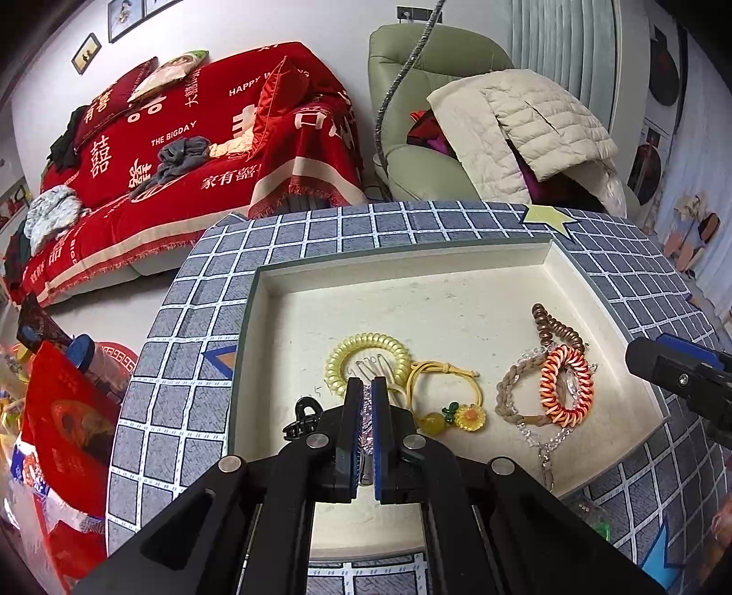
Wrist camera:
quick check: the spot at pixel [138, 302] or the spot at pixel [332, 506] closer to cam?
The spot at pixel [332, 506]
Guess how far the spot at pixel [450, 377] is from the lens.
18.4 centimeters
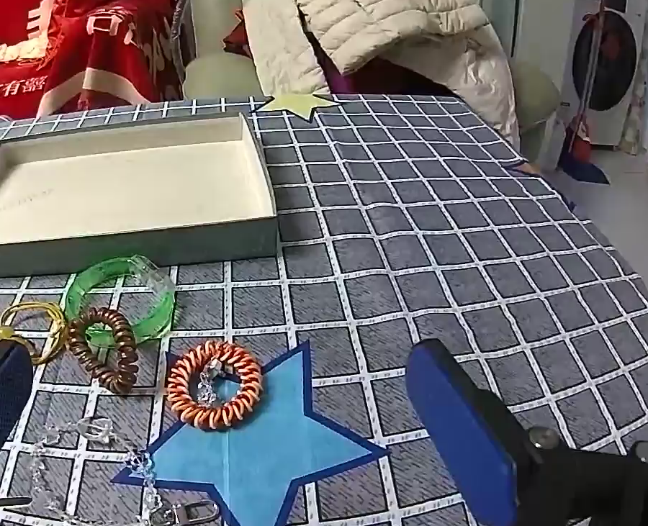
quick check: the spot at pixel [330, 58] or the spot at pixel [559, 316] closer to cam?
The spot at pixel [559, 316]
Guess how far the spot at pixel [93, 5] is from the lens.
101.0 centimeters
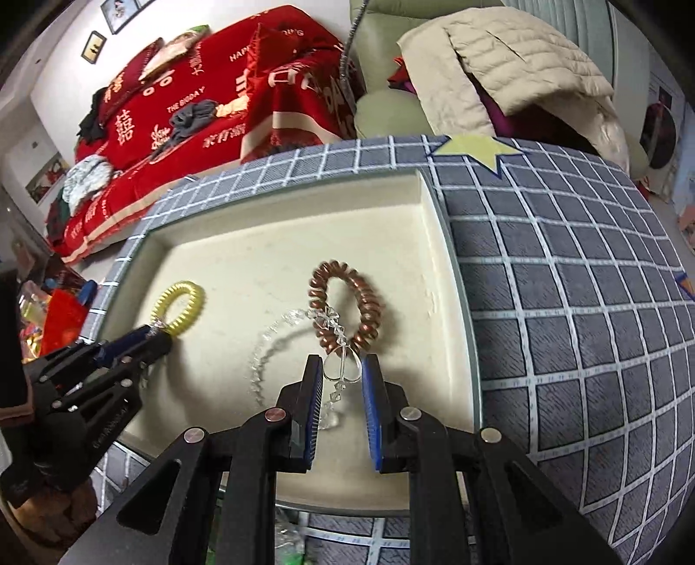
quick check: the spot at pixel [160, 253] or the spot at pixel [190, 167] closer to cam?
The spot at pixel [160, 253]
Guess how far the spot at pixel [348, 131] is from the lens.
76.4 centimeters
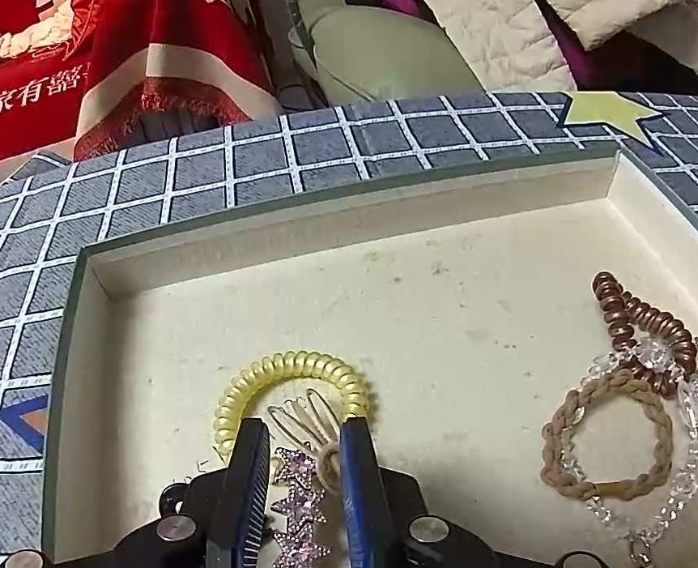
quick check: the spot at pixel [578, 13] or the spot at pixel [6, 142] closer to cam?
The spot at pixel [578, 13]
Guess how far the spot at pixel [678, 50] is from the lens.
55.5 centimeters
